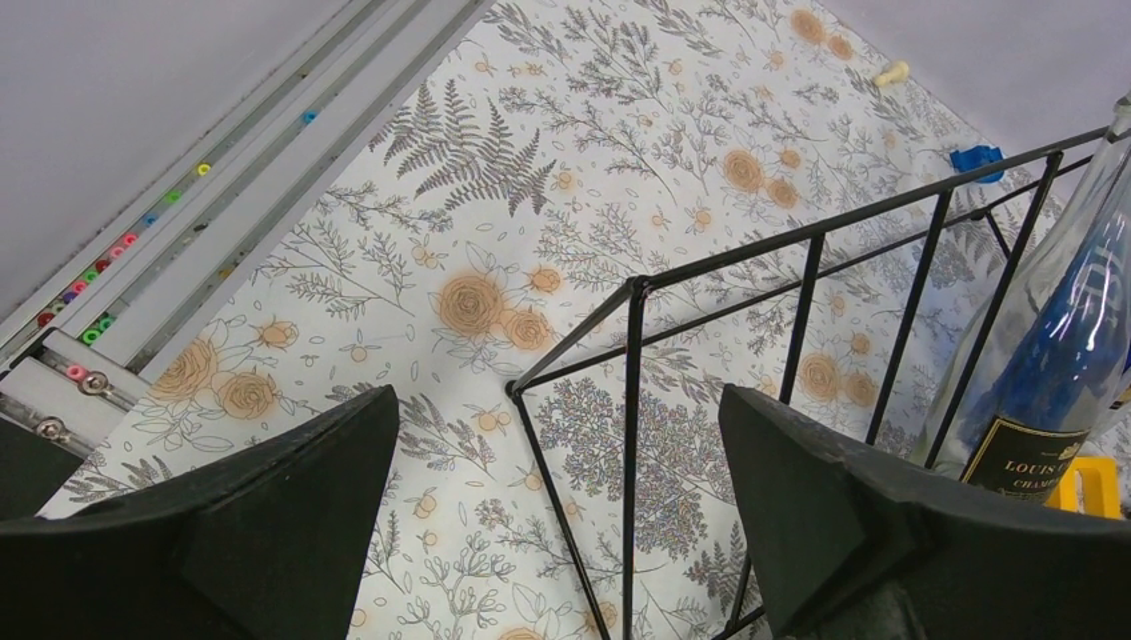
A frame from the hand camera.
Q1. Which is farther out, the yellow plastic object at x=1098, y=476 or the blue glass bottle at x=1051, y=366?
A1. the yellow plastic object

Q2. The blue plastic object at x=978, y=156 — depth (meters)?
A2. approximately 0.572 meters

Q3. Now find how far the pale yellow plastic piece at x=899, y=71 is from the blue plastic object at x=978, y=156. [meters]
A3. approximately 0.117 meters

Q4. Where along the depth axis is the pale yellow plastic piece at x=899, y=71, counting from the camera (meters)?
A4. approximately 0.577 meters

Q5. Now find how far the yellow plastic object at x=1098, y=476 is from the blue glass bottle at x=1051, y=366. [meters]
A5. approximately 0.280 meters

